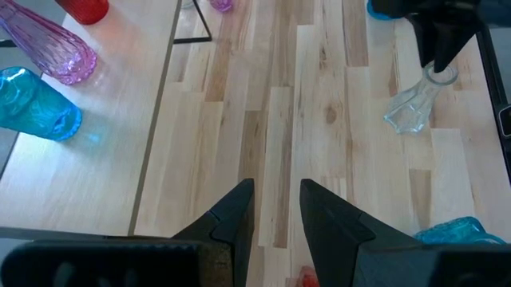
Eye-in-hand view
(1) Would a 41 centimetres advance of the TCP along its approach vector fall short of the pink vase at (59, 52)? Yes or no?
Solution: no
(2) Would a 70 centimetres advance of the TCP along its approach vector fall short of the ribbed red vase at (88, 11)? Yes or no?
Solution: no
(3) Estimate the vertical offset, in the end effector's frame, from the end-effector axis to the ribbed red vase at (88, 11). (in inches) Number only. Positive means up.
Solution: 4.5
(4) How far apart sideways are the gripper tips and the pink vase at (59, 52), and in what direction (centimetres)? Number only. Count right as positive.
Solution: -27.1
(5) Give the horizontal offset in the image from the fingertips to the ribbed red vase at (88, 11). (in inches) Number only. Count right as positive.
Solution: -10.6
